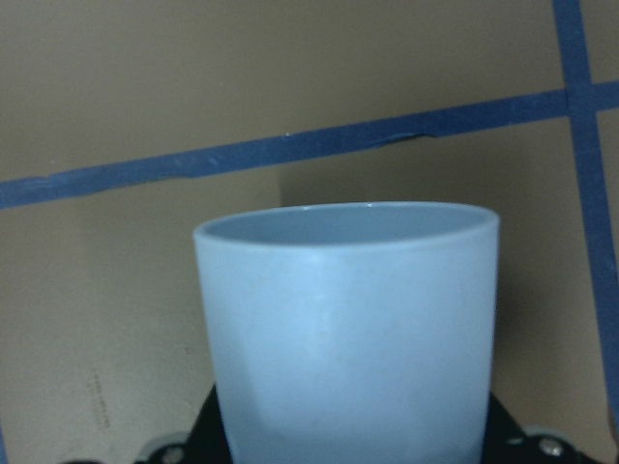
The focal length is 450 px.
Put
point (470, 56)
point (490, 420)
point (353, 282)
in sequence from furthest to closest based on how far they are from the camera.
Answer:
1. point (470, 56)
2. point (490, 420)
3. point (353, 282)

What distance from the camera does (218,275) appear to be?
0.103 meters

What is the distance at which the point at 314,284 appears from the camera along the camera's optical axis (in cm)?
8.9

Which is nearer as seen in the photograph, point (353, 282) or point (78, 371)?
point (353, 282)

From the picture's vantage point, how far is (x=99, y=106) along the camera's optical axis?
0.163 meters

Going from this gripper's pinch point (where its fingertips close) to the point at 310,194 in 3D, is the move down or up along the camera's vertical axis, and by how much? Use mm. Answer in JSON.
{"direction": "up", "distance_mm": 71}

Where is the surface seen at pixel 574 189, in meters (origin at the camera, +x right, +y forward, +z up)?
(0.096, 0.165, 0.015)

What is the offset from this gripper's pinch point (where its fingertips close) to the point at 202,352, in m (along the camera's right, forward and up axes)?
(-0.053, 0.009, 0.012)

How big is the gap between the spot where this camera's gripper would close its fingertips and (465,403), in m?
0.062

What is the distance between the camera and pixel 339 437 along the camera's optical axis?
0.097m

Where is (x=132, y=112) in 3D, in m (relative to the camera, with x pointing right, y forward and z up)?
(-0.065, 0.163, 0.043)

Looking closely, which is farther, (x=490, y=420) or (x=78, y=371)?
(x=78, y=371)

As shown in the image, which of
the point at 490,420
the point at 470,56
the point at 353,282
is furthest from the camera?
the point at 470,56

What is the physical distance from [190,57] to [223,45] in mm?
13

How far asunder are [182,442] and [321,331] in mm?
52

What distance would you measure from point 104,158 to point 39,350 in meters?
0.077

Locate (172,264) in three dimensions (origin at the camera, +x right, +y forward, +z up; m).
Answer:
(-0.052, 0.167, -0.012)

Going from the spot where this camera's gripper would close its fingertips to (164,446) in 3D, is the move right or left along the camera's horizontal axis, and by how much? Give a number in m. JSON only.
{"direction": "left", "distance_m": 0.047}

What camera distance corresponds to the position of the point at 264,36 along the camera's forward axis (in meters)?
0.162

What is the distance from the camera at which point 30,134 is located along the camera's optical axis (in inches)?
6.46

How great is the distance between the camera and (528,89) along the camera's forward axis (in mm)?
163

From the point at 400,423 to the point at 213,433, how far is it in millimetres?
51

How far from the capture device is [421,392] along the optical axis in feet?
0.320

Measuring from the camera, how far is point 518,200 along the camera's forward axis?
0.165m

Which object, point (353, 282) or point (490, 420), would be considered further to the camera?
point (490, 420)

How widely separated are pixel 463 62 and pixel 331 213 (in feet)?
0.239

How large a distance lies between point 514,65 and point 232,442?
0.508 feet
